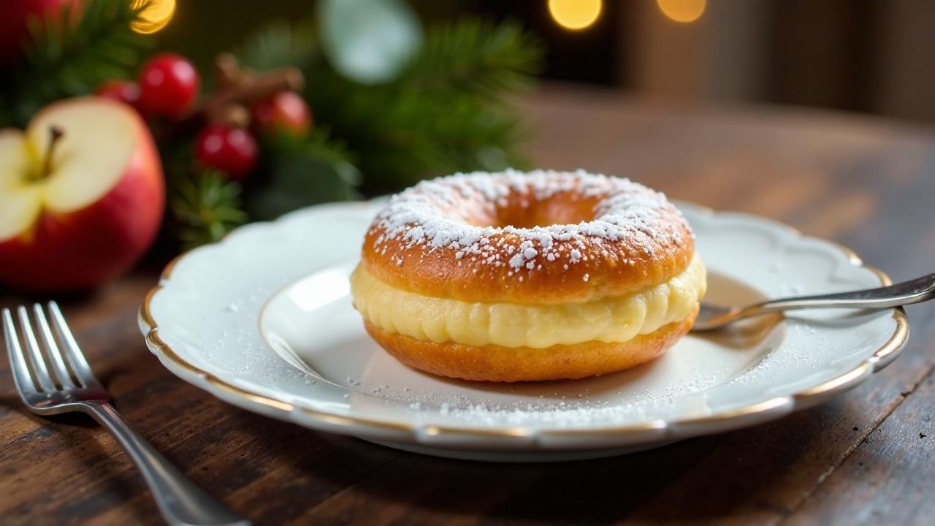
From this vantage point, how far off is the filled donut @ [527, 275], in inches?
Approximately 14.6in

What's the distance from my viewpoint to the white ceramic plate @ [353, 388], in inches?
Approximately 15.2in

Quick check: how far is the filled donut @ [527, 275] from the white ceramic plate @ [353, 388], in inches?
Approximately 2.3in

